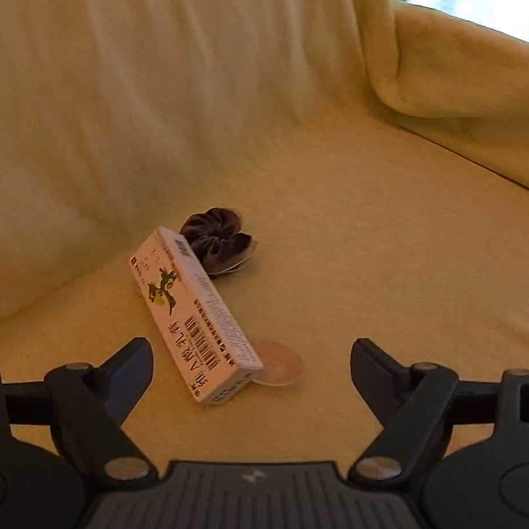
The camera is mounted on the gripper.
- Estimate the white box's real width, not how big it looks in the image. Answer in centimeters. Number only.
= 4.7
